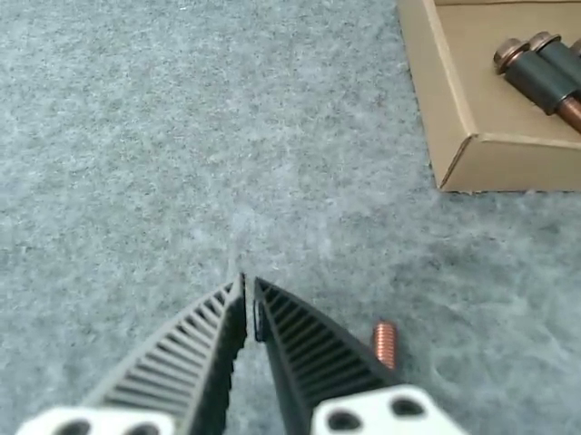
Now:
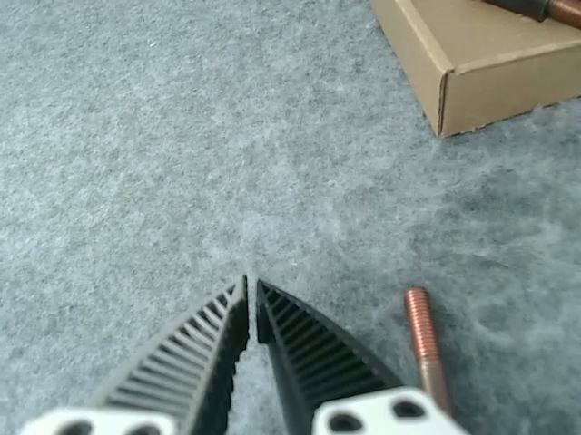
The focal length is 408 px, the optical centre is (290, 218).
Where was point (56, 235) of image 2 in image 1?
[30, 168]
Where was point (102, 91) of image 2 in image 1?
[117, 37]
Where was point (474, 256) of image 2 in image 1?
[445, 308]
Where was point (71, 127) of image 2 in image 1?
[74, 61]
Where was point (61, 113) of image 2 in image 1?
[66, 44]
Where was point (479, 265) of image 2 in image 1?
[448, 317]
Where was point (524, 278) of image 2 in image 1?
[483, 340]
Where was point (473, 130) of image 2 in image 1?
[470, 193]
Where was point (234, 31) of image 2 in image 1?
[270, 24]
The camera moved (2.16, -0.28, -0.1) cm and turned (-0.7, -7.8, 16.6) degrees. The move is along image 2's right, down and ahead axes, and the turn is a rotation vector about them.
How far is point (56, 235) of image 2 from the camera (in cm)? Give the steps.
Same point in image 1: (30, 168)
Lens distortion: small
With the camera's turn undone = (30, 168) rotated by (0.7, 7.8, -16.6) degrees = (98, 230)
Disparity in x = 98 - 56 = 42 px
Pixels from centre = 98 - 290 = -192 px
Depth = (focal length * move right - pixels from centre * move ahead) / disparity = (408 * 2.16 - (-192) * (-0.1)) / 42 = (881.28 - 19.2) / 42 = 862.08 / 42 = 20.5 cm
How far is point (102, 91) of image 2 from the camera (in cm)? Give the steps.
Same point in image 1: (117, 37)
Lens distortion: small
With the camera's turn undone = (117, 37) rotated by (0.7, 7.8, -16.6) degrees = (136, 88)
Disparity in x = 136 - 102 = 34 px
Pixels from centre = 136 - 290 = -154 px
Depth = (focal length * move right - pixels from centre * move ahead) / disparity = (408 * 2.16 - (-154) * (-0.1)) / 34 = (881.28 - 15.4) / 34 = 865.88 / 34 = 25.5 cm
